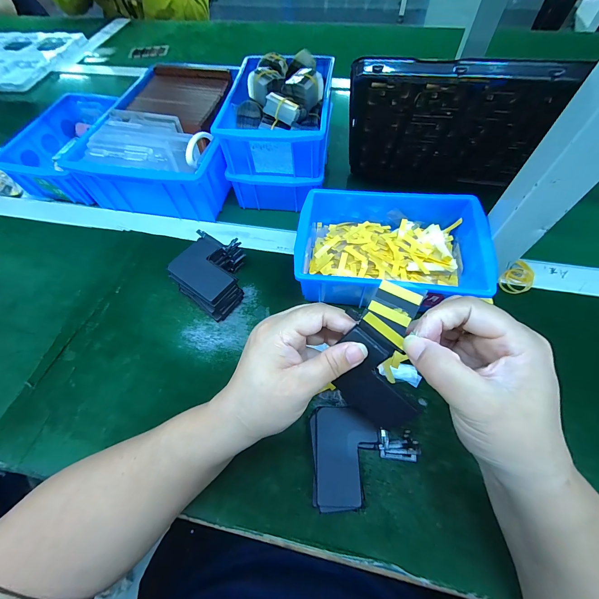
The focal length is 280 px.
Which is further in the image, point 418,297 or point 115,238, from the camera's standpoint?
point 115,238

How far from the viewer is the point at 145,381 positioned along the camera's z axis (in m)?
0.30

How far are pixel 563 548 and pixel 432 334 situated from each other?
129 mm

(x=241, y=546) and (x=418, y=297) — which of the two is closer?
(x=418, y=297)

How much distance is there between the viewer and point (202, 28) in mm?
800

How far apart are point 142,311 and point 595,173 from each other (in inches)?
17.94

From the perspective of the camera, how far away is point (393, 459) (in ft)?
0.84

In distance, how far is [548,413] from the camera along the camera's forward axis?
142 mm

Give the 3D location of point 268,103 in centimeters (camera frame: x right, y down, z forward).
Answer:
(-3.7, -23.7, 34.4)

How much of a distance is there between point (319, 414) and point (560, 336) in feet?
0.93

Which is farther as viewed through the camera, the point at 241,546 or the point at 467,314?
the point at 241,546

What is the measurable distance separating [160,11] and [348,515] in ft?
4.57

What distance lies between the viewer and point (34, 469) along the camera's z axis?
0.27m

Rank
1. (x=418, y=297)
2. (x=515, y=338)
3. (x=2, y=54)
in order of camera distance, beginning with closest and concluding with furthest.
(x=515, y=338) < (x=418, y=297) < (x=2, y=54)

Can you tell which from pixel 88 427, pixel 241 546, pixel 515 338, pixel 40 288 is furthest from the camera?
pixel 40 288

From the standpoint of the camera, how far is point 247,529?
0.24 meters

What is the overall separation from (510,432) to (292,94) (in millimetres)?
407

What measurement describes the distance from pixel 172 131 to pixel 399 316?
420mm

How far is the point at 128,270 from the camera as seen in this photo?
380mm

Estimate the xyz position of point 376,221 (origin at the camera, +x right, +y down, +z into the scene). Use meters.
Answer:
(0.103, -0.104, 0.380)

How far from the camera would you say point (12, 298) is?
1.202 feet

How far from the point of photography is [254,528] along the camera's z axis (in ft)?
0.78

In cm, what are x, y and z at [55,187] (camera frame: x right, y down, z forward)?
(-37.6, -17.2, 43.8)
